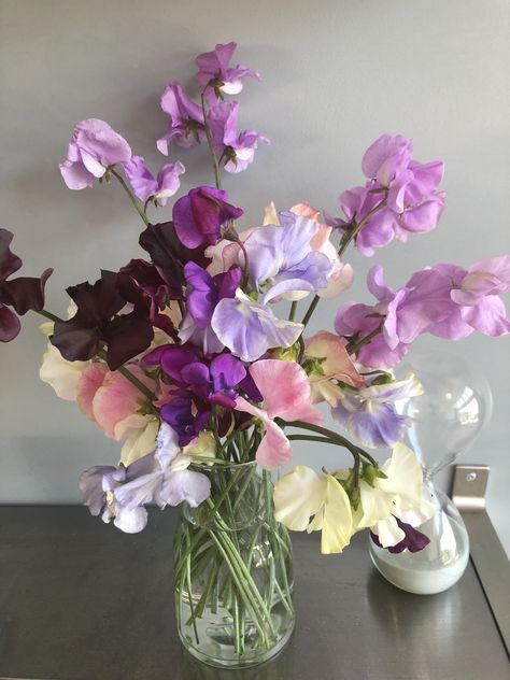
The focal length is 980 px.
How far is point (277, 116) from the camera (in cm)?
63.9
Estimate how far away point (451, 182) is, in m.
0.646
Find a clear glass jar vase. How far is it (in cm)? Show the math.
Position in the image: (234, 570)
Opposite edges: (234, 465), (234, 667)
Size in pixels = 667 − 465 = 202 px
True size ≈ 12.0 cm
Depth = focal length × true size / size in pixels = 980 × 12.0 / 202 = 58.2 cm
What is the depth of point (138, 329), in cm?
49.0
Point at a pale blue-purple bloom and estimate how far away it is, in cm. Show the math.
Position in the image: (143, 484)
Opposite edges: (85, 504), (204, 475)
Size in pixels = √((204 − 85)² + (504 − 475)²) = 122 px
True size ≈ 6.4 cm
Depth = focal length × true size / size in pixels = 980 × 6.4 / 122 = 51.4 cm
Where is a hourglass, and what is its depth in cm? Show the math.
Position in the image: (436, 452)
Opposite edges: (423, 594), (451, 355)
Size in pixels = √((451 − 423)² + (594 − 355)²) = 241 px
True size ≈ 15.8 cm
Depth = focal length × true size / size in pixels = 980 × 15.8 / 241 = 64.2 cm
